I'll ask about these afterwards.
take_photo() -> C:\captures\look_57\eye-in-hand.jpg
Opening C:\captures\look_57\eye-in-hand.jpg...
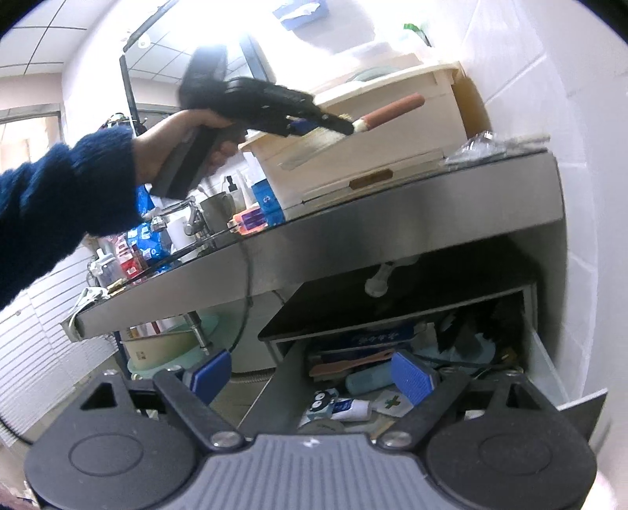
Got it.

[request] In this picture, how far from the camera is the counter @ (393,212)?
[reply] The depth is 11 inches.
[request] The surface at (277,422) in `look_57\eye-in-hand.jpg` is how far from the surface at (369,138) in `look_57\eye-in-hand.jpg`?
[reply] Roughly 18 inches in a straight line.
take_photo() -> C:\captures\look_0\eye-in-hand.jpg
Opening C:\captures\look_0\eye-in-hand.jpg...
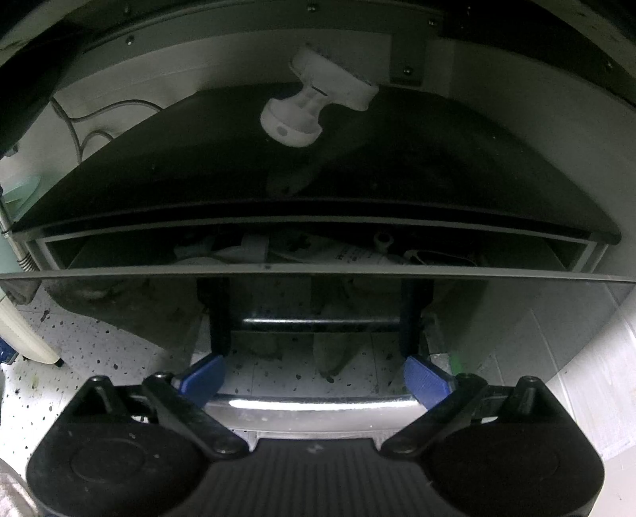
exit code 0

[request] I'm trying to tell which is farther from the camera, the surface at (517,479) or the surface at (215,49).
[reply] I'd go with the surface at (215,49).
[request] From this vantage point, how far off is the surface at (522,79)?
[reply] About 8 inches.
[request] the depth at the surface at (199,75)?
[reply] Depth: 15 inches.
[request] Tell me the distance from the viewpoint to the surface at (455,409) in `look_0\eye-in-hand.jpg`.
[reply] Its depth is about 3 inches.
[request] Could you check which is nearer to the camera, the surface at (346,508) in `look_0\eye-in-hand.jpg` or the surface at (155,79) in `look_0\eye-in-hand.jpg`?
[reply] Looks like the surface at (346,508) in `look_0\eye-in-hand.jpg`.
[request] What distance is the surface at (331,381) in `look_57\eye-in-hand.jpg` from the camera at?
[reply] The camera is 20 inches from the surface at (331,381) in `look_57\eye-in-hand.jpg`.
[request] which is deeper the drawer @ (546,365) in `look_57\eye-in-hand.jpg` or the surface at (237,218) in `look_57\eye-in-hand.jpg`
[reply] I think the surface at (237,218) in `look_57\eye-in-hand.jpg`.
